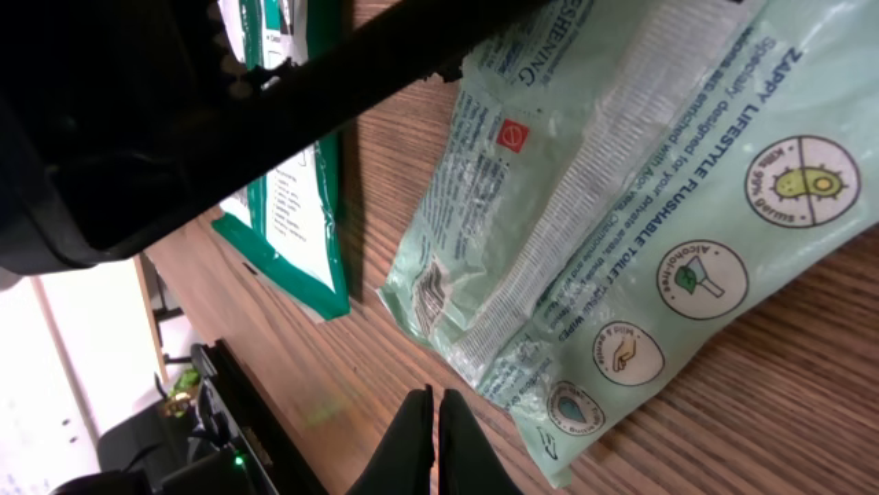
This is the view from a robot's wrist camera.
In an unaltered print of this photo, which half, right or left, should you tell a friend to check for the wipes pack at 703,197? right
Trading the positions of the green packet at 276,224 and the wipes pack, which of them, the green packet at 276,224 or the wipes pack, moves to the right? the green packet
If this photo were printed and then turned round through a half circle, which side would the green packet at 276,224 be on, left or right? right
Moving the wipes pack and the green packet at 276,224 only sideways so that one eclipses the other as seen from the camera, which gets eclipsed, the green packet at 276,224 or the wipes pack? the green packet
